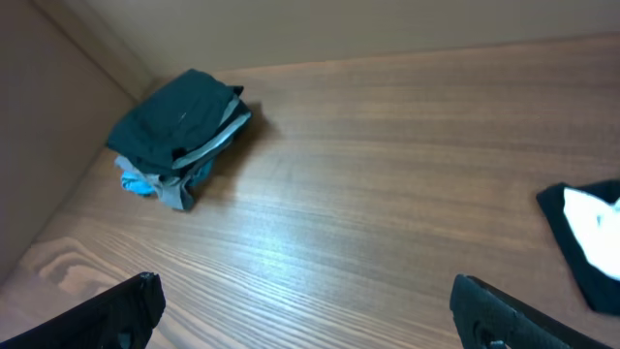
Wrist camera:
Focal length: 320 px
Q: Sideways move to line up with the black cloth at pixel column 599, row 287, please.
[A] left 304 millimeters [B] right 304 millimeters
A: B
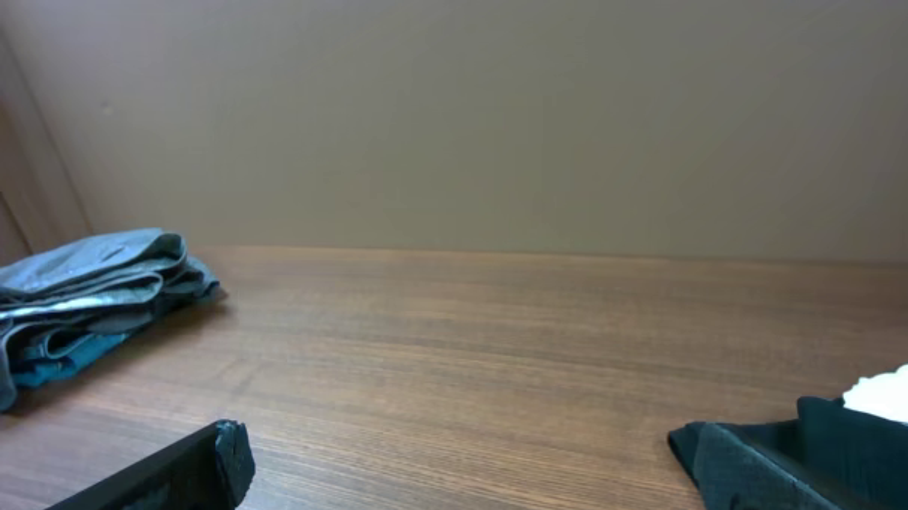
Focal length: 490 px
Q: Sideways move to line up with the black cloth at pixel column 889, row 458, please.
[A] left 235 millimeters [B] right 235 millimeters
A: B
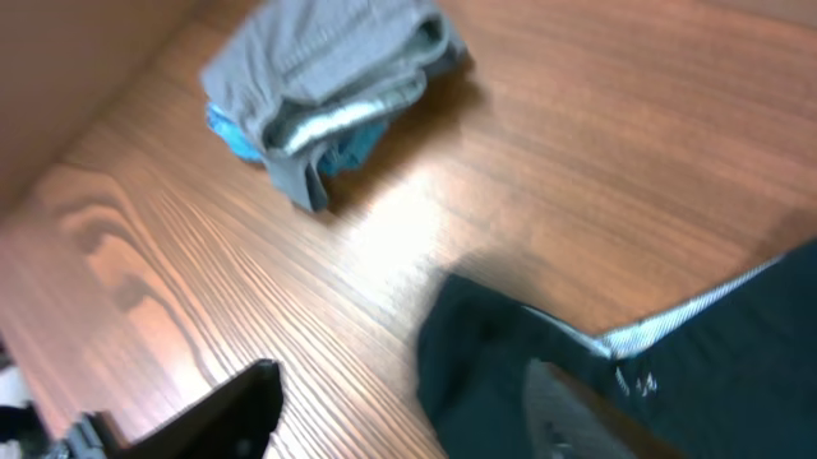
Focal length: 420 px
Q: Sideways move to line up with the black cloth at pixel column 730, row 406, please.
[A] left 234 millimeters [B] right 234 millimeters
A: B
